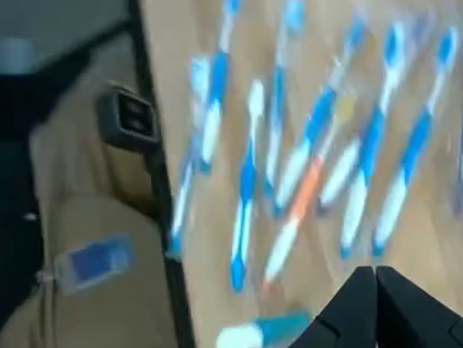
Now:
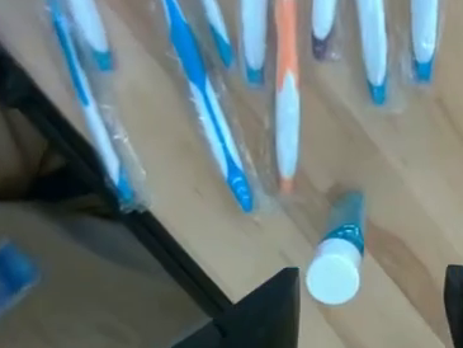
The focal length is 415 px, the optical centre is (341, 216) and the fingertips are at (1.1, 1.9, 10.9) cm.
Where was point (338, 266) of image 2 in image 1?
[237, 340]
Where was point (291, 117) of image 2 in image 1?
[284, 245]
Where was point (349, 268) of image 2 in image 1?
[243, 345]
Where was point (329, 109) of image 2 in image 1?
[311, 251]
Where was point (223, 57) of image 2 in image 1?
[265, 194]
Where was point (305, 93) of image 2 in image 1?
[300, 235]
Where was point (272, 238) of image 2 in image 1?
[242, 316]
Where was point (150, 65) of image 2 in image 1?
[226, 180]
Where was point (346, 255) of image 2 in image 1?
[247, 338]
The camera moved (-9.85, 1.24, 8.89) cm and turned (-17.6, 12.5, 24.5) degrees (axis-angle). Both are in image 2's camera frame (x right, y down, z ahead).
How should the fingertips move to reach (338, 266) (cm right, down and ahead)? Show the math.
Same point in image 1: (237, 340)
Lens distortion: small
Without the rotation = (237, 340) rotated by (17.6, -12.5, -24.5) degrees = (182, 267)
Parallax in x = 182 - 338 = -156 px
Pixels from centre = 182 - 341 = -159 px
Depth = (focal length * move right - pixels from centre * move ahead) / parallax = (415 * (-9.85) - (-159) * 8.89) / (-156) = (-4087.75 - (-1413.51)) / (-156) = -2674.24 / (-156) = 17.1 cm
Right of the camera = (x - centre x) * depth / focal length = (338 - 341) * 17.1 / 415 = -0.1 cm
Down from the camera = (y - centre y) * depth / focal length = (266 - 216) * 17.1 / 415 = 2.1 cm
From the fingertips = (right, down, depth) - fingertips = (-0.1, 2.1, 17.1) - (1.1, 1.9, 10.9) = (-1.2, 0.2, 6.2) cm
Would closing now pinch that exact spot? no
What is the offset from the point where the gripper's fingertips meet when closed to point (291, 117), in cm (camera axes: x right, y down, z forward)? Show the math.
Same point in image 1: (284, 245)
Lens distortion: small
Without the rotation = (284, 245) rotated by (17.6, -12.5, -24.5) degrees = (178, 161)
Parallax in x = 178 - 291 = -113 px
Pixels from centre = 178 - 341 = -163 px
Depth = (focal length * move right - pixels from centre * move ahead) / parallax = (415 * (-9.85) - (-163) * 8.89) / (-113) = (-4087.75 - (-1449.07)) / (-113) = -2638.68 / (-113) = 23.4 cm
Right of the camera = (x - centre x) * depth / focal length = (291 - 341) * 23.4 / 415 = -2.8 cm
Down from the camera = (y - centre y) * depth / focal length = (117 - 216) * 23.4 / 415 = -5.6 cm
From the fingertips = (right, down, depth) - fingertips = (-2.8, -5.6, 23.4) - (1.1, 1.9, 10.9) = (-3.9, -7.5, 12.5) cm
Would closing now pinch that exact spot? no
